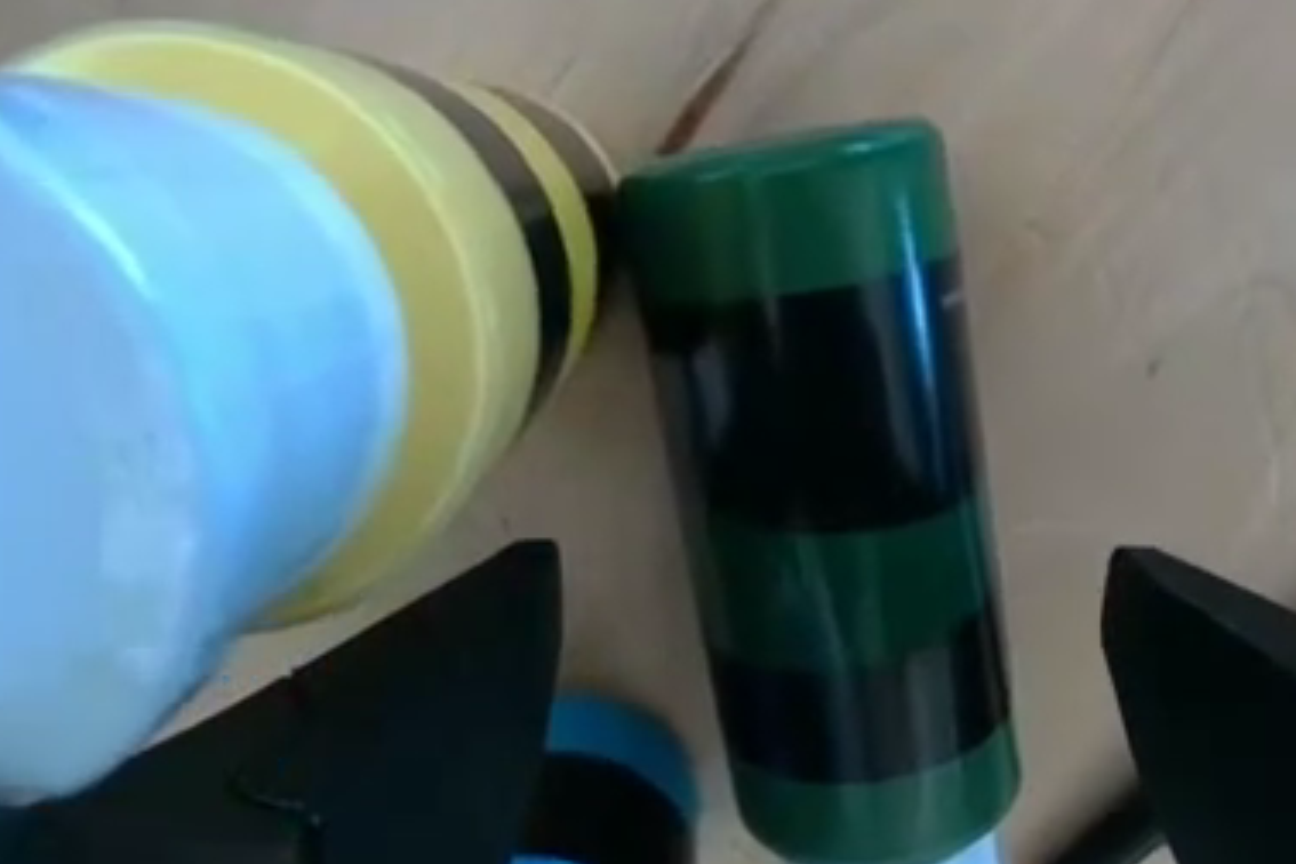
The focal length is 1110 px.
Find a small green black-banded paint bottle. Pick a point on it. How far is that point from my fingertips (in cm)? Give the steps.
Where the fingertips would meet: at (830, 592), depth ≈ 11.0 cm
Small green black-banded paint bottle: at (828, 512), depth ≈ 10.7 cm
Ahead = object depth - fingertip depth = 10.7 - 11.0 = -0.3 cm
Right of the fingertips ≈ 0.0 cm
Down from the fingertips ≈ -0.8 cm
Distance = √(ahead² + right² + down²) = √((-0.3)² + 0.0² + (-0.8)²) = 0.9 cm
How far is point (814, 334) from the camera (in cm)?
10.4
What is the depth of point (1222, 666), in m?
0.084
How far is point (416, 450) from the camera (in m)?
0.066
